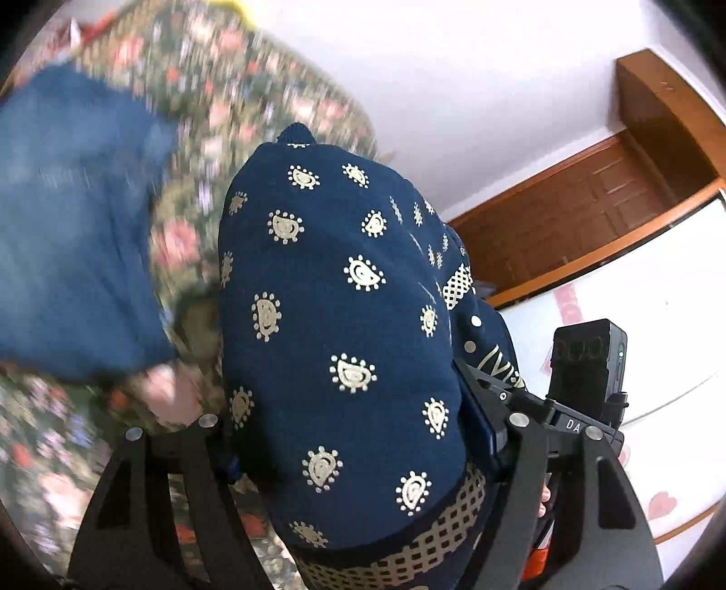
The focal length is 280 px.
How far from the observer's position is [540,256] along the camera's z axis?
1.63 metres

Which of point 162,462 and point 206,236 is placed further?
point 206,236

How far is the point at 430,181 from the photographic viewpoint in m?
1.87

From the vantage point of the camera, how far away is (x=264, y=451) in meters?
0.08

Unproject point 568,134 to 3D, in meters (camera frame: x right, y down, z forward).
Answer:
(1.517, -1.177, 1.401)

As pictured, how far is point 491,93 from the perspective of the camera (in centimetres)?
114.9

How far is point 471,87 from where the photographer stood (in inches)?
44.08

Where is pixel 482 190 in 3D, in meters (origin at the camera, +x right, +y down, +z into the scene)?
(0.961, -0.825, 2.019)

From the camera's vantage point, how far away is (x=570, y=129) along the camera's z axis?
4.435 feet

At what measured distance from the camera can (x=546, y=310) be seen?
41.89 inches

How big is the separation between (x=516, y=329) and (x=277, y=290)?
1297 mm

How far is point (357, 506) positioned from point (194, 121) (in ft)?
1.46

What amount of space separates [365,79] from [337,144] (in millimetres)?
979

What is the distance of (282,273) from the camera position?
9.8 centimetres

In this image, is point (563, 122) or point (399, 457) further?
point (563, 122)

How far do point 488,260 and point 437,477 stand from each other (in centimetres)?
204.4

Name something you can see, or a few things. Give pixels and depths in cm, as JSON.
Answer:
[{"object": "bedspread", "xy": [190, 135], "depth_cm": 29.4}, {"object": "folded navy garment", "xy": [336, 282], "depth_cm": 9.9}]
